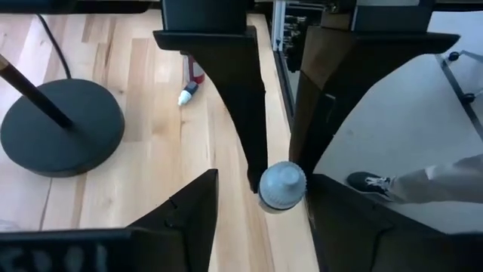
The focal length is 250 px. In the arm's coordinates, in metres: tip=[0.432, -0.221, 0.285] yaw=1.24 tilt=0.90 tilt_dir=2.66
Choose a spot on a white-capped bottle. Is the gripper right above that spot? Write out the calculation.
White-capped bottle: at (282, 185)
Where the gripper would land: (266, 181)
Error right in the picture ≈ -0.001 m
Error up in the picture ≈ -0.011 m
Picture right, in the arm's axes = (cos(yaw), sin(yaw)) = (cos(1.24), sin(1.24)) = (0.325, 0.946)
Picture up, in the arm's axes = (-sin(yaw), cos(yaw)) = (-0.946, 0.325)
Move = error right * picture right + error up * picture up = -0.001 * (0.325, 0.946) + (-0.011) * (-0.946, 0.325) = (0.010, -0.005) m
New position = tip + move = (0.432, -0.221) + (0.010, -0.005) = (0.442, -0.226) m
Length of the move = sqrt(0.010^2 + (-0.005)^2) = 0.011 m
Lined up (within 0.02 m)? 0.011 < 0.02, so yes
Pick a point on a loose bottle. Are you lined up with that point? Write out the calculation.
Loose bottle: at (190, 83)
Where the gripper would land: (266, 181)
Error right in the picture ≈ -0.061 m
Error up in the picture ≈ 0.254 m
Picture right, in the arm's axes = (cos(yaw), sin(yaw)) = (cos(1.24), sin(1.24)) = (0.325, 0.946)
Picture up, in the arm's axes = (-sin(yaw), cos(yaw)) = (-0.946, 0.325)
Move = error right * picture right + error up * picture up = -0.061 * (0.325, 0.946) + 0.254 * (-0.946, 0.325) = (-0.260, 0.025) m
New position = tip + move = (0.432, -0.221) + (-0.260, 0.025) = (0.172, -0.196) m
Length of the move = sqrt((-0.260)^2 + 0.025^2) = 0.261 m
Lined up (within 0.02 m)? 0.261 >= 0.02, so no
